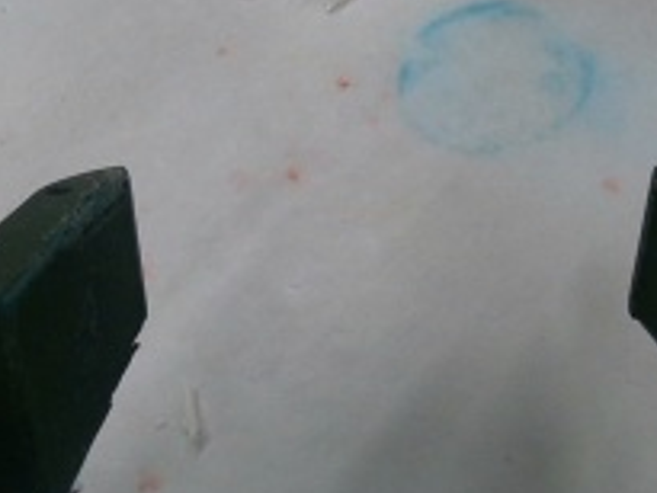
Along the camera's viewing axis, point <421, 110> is 16.7 cm out.
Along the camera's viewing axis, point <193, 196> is 17.3 cm out.
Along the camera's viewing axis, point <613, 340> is 12.6 cm out.
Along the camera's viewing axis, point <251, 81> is 18.9 cm out.
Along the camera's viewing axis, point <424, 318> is 13.9 cm out.
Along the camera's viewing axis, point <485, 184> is 15.1 cm out.
